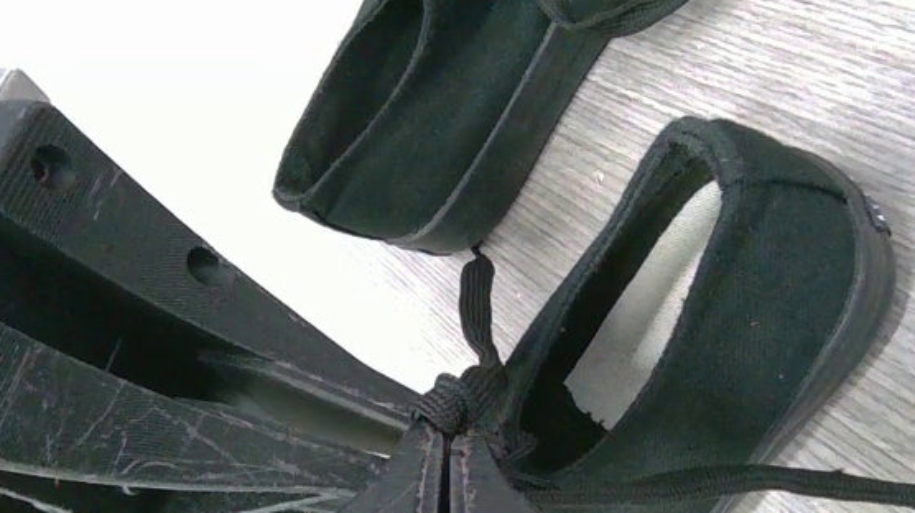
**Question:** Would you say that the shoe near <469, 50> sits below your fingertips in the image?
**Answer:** No.

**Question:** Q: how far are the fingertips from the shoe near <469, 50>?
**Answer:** Roughly 144 mm.

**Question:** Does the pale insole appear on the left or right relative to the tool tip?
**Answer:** Right.

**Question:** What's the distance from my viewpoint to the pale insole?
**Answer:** Roughly 221 mm.

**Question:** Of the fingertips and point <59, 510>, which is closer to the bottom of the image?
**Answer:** Point <59, 510>.

